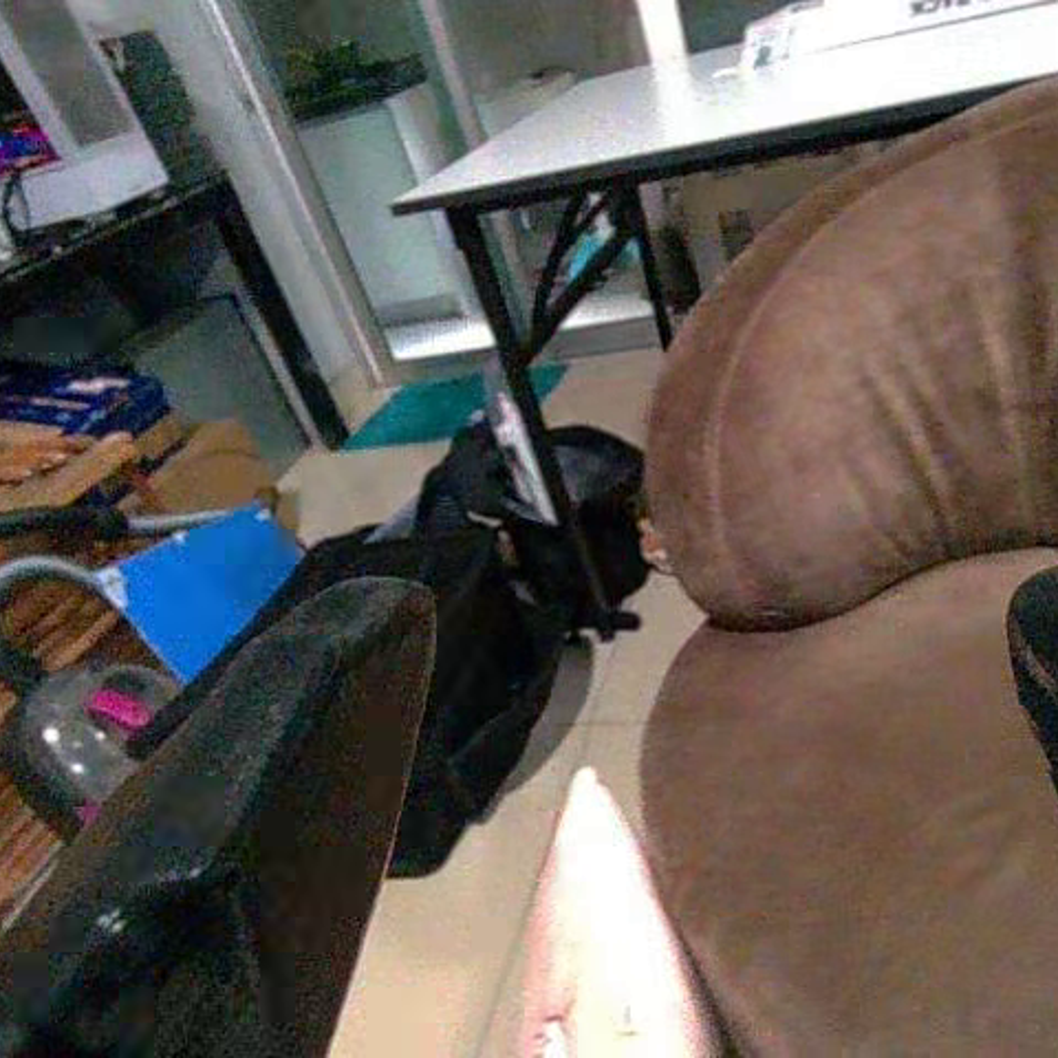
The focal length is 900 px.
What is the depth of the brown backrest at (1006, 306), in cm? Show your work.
True size ≈ 37.1 cm
Endpoints: (985, 104), (1031, 543)
Apparent size = √((1031 − 985)² + (543 − 104)²) = 441 px
Distance from the camera = focal length × true size / apparent size = 900 × 37.1 / 441 = 75.7 cm
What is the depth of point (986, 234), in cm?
71.8
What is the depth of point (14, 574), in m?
1.18
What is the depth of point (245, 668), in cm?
7.5
